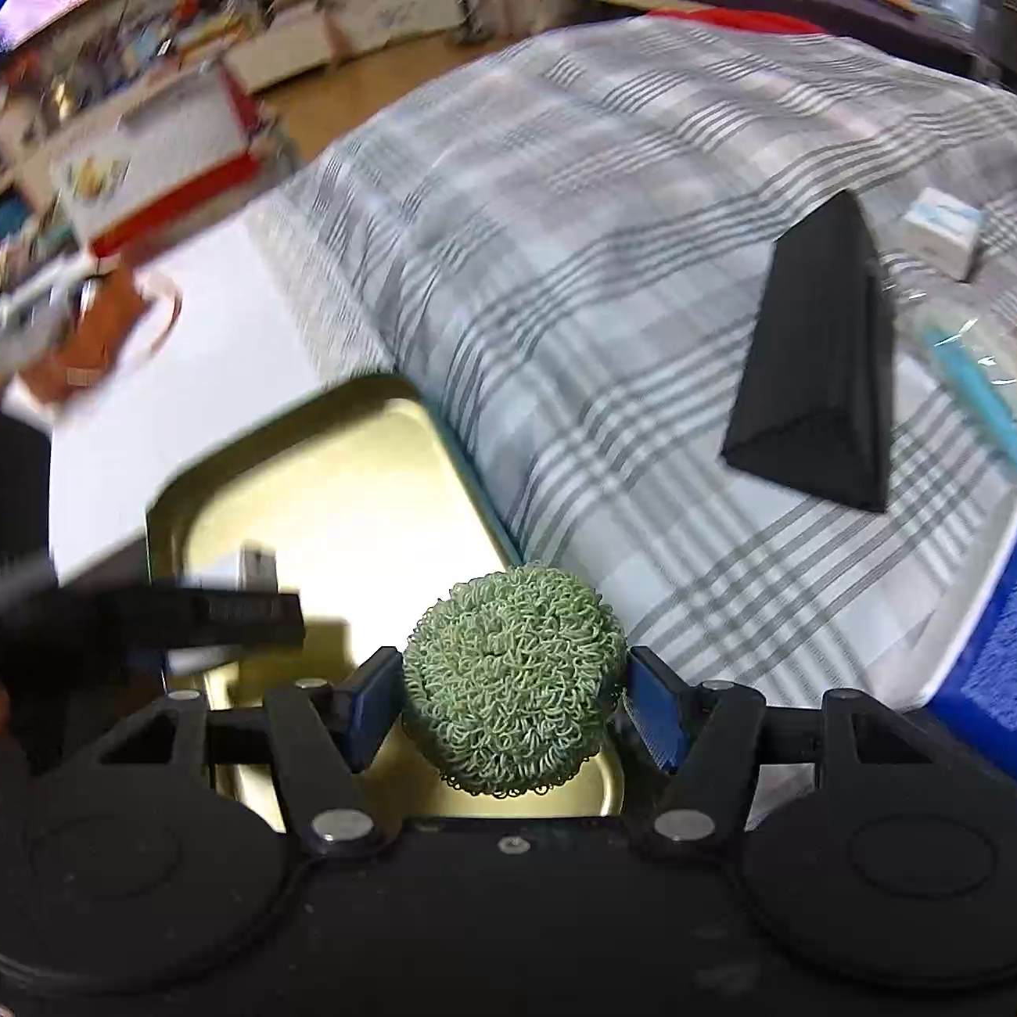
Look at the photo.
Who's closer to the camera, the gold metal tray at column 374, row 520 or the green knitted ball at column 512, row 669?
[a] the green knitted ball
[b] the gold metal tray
[a] the green knitted ball
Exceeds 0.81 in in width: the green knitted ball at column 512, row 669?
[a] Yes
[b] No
[a] Yes
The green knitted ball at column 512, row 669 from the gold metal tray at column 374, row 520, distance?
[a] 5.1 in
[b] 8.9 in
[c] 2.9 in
[b] 8.9 in
